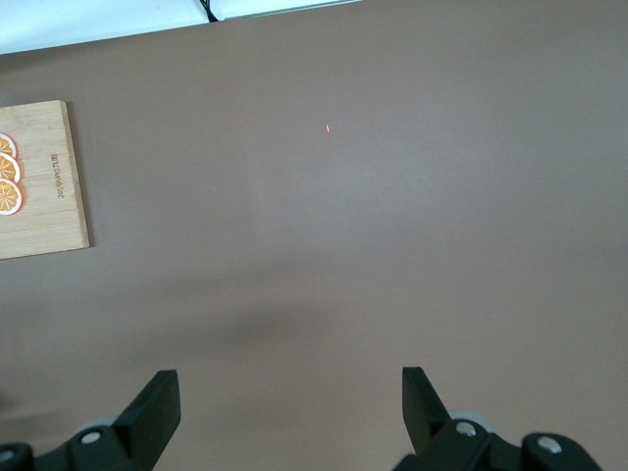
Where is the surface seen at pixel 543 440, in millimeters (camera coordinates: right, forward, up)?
(59, 97, -53)

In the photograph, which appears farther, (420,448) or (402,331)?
(402,331)

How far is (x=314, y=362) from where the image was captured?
62.9cm

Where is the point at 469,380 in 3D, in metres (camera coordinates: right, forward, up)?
(0.255, 0.628, -0.238)

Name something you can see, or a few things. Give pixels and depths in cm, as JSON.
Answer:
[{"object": "cutting board", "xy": [40, 177], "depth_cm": 59.9}]

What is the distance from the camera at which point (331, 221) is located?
0.62 m

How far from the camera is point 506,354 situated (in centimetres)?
62.6

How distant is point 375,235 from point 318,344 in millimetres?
202

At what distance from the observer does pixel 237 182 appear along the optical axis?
2.014ft

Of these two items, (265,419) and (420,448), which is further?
(265,419)

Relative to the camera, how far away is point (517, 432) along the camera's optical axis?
0.63 metres

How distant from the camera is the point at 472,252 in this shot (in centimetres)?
61.7

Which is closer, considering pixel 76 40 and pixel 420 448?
pixel 420 448

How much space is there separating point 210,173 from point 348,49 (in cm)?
29.7

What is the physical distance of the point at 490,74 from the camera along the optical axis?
1.975 feet

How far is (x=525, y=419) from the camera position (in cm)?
63.1

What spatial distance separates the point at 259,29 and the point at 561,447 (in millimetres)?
654

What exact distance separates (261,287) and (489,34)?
54.6 cm
